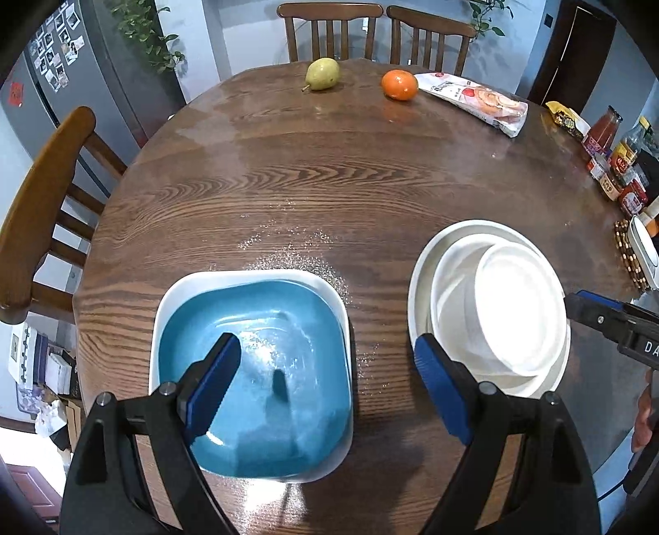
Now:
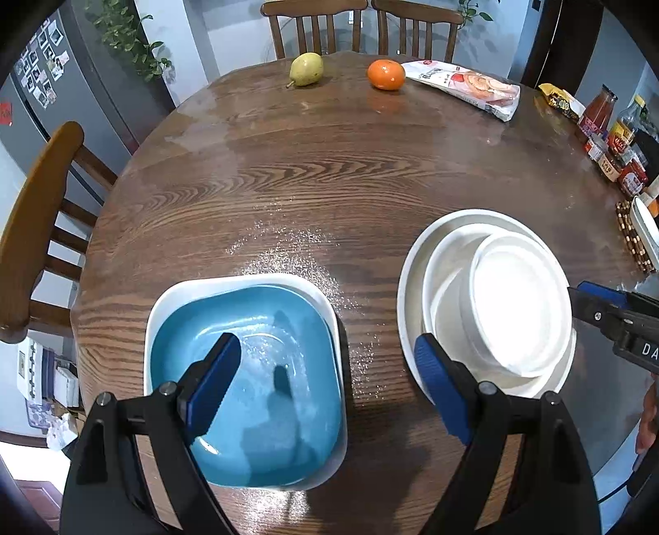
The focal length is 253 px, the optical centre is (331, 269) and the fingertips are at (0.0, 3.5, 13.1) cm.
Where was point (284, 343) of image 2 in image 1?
[295, 337]
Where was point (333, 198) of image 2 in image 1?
[345, 201]
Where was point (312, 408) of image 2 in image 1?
[319, 401]
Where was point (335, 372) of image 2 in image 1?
[346, 368]
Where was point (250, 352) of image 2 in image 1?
[260, 344]
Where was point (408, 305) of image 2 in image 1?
[418, 308]
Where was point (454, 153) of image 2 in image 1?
[462, 165]
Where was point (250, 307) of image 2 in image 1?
[263, 300]
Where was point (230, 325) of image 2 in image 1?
[242, 317]
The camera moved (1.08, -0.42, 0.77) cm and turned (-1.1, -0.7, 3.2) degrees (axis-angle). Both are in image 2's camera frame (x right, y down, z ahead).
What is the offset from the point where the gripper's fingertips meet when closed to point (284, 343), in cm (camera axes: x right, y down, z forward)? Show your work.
Same point in image 1: (295, 337)
Lens distortion: small
With the camera's turn undone = (295, 337) rotated by (1.1, 0.7, -3.2) degrees = (302, 334)
Shift in x = 302 - 284 = 18 px
Pixels from centre = 302 - 331 = -29 px
Depth = (focal length * move right - pixels from centre * move ahead) / shift = (253 * 1.08 - (-29) * 0.77) / 18 = (273.24 - (-22.33)) / 18 = 295.57 / 18 = 16.4 cm
Right of the camera ≈ -3.1 cm
Down from the camera ≈ 5.0 cm
From the fingertips = (right, down, depth) - fingertips = (-3.1, 5.0, 16.4) - (0.0, 3.5, 13.1) = (-3.1, 1.5, 3.3) cm
Would the fingertips close on that exact spot? no
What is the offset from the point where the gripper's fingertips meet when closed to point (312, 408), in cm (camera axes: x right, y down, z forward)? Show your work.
Same point in image 1: (319, 401)
Lens distortion: too large to triangulate
Depth ≈ 14.2 cm
Right of the camera ≈ -1.2 cm
Down from the camera ≈ 8.7 cm
From the fingertips = (right, down, depth) - fingertips = (-1.2, 8.7, 14.2) - (0.0, 3.5, 13.1) = (-1.2, 5.2, 1.1) cm
Would the fingertips close on that exact spot? no
